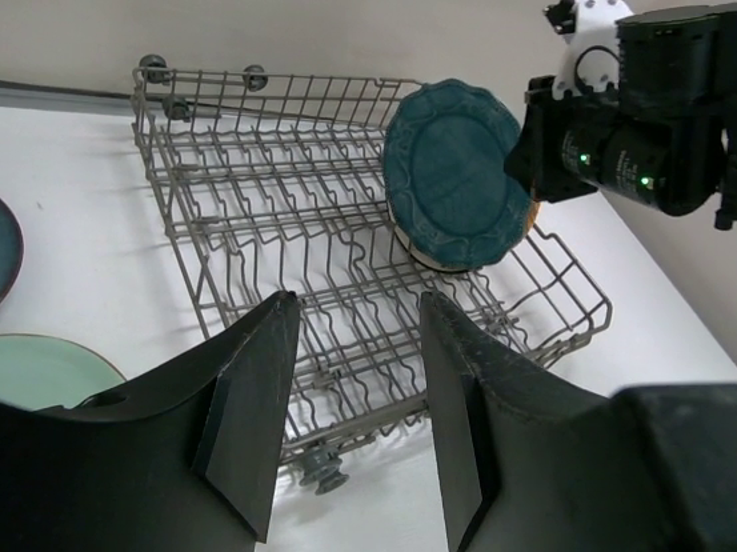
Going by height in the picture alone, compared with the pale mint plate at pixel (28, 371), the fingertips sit higher.
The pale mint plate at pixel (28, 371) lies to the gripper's left.
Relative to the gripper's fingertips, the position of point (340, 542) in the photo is lower.
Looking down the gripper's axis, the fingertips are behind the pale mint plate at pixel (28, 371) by 93mm.
